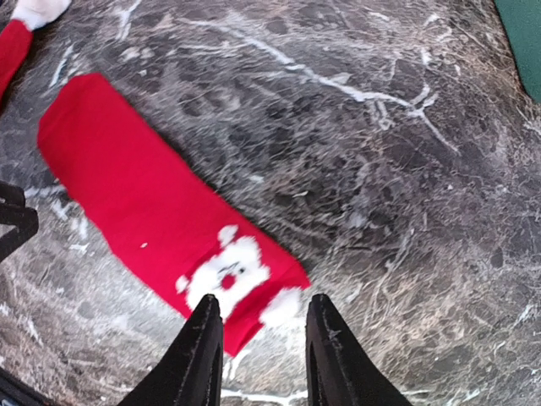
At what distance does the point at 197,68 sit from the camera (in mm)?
182

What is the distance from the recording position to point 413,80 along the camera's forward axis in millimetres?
178

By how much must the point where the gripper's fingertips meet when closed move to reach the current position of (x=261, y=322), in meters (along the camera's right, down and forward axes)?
(-0.001, 0.047, 0.096)

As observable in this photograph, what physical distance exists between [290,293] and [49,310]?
0.666ft

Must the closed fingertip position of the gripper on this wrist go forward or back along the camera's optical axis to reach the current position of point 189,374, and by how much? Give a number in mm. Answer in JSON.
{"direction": "back", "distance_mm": 34}

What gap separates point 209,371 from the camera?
6.3 cm

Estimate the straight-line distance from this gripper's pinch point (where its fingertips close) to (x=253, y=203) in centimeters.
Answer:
10.7

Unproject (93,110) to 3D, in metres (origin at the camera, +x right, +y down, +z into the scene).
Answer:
(-0.122, -0.068, 0.179)

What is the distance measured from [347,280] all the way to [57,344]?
9.80 inches

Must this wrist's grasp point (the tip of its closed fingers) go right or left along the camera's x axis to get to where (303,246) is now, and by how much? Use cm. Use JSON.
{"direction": "right", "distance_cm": 2.5}

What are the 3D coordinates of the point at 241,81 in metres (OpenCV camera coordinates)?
(-0.014, -0.082, 0.181)

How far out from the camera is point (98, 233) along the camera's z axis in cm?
18.7

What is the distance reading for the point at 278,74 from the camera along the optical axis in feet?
0.593

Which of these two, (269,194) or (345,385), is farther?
(269,194)

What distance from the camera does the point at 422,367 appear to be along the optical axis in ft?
0.596

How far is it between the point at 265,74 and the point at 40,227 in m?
0.211

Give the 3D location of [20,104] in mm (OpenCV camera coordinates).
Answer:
(-217, -89, 187)

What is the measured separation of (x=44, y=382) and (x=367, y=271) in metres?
0.316

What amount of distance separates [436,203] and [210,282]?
0.163 metres

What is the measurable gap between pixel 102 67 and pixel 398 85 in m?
0.221

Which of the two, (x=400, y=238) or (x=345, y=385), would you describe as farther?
(x=400, y=238)

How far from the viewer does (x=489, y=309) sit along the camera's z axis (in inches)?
7.05

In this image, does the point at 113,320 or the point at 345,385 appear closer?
the point at 345,385

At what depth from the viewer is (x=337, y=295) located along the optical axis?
183 millimetres

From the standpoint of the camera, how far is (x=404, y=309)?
0.595 ft
